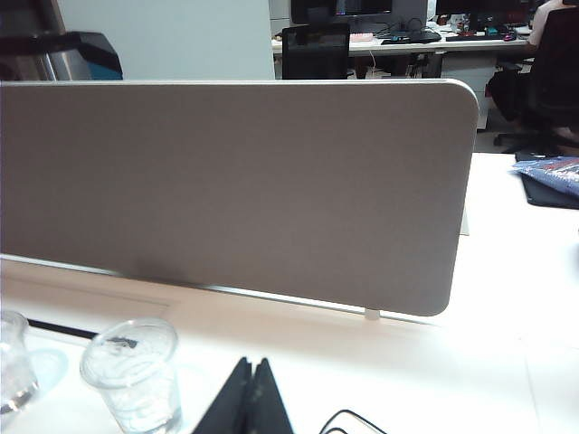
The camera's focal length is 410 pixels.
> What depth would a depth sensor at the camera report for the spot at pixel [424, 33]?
3.380 meters
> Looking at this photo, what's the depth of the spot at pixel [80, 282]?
0.737 meters
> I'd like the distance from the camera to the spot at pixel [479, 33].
3.381 meters
